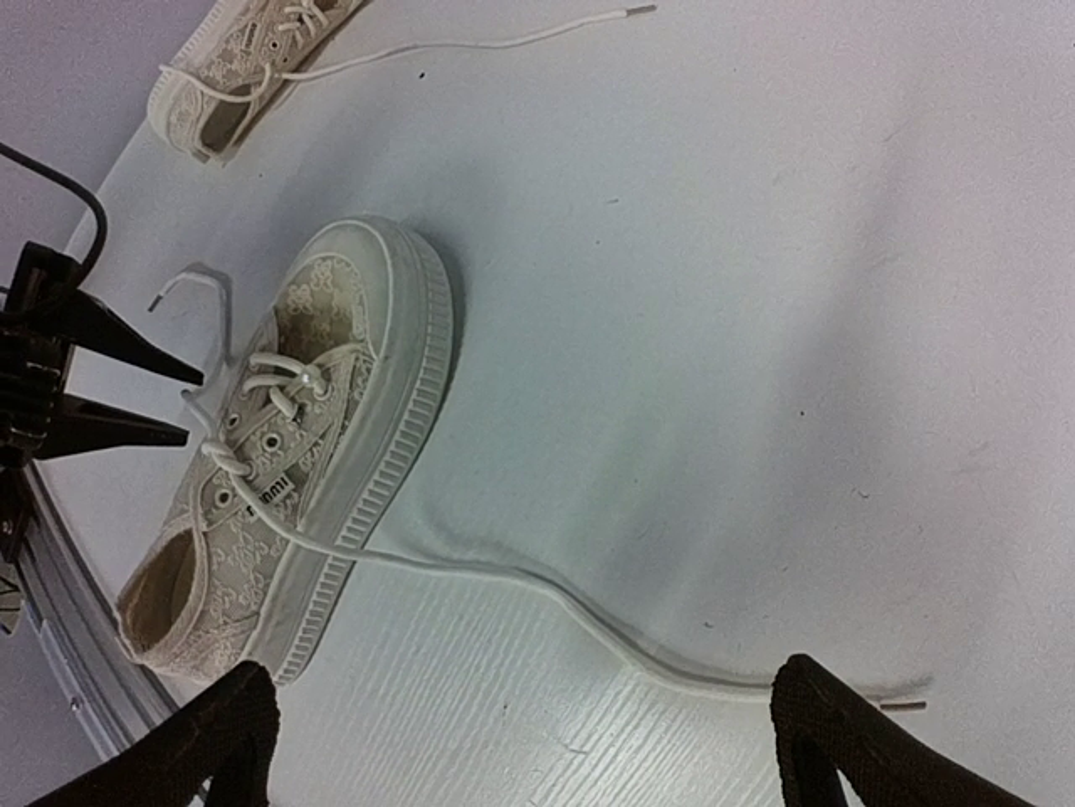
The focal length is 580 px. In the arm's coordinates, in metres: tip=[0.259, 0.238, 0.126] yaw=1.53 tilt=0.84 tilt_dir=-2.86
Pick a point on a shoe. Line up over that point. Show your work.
Shoe: pixel (311, 449)
Spot straight below the gripper: (644, 635)
Error right in the image: about -0.125 m
Error up in the image: about 0.074 m
Image right, in the arm's axes = (cos(yaw), sin(yaw)) = (cos(1.53), sin(1.53)) = (0.041, 0.999)
Image up, in the arm's axes = (-sin(yaw), cos(yaw)) = (-0.999, 0.041)
Move = error right * image right + error up * image up = -0.125 * (0.041, 0.999) + 0.074 * (-0.999, 0.041) = (-0.079, -0.122) m
Goal = tip + move = (0.259, 0.238) + (-0.079, -0.122) = (0.180, 0.116) m
Distance to move = sqrt((-0.079)^2 + (-0.122)^2) = 0.145 m
Lined up to begin with (within 0.02 m)? 0.145 >= 0.02, so no
